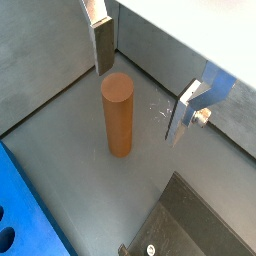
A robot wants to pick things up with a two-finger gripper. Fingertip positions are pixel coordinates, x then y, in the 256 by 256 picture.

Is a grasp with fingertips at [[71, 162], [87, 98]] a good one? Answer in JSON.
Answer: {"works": false, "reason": "misses"}

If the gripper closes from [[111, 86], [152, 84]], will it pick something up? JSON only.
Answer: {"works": false, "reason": "slips"}

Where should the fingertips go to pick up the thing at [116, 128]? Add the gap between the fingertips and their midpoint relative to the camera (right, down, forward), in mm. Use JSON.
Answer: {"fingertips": [[96, 110], [141, 107]], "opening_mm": 62, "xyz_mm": [-9, -21, 215]}

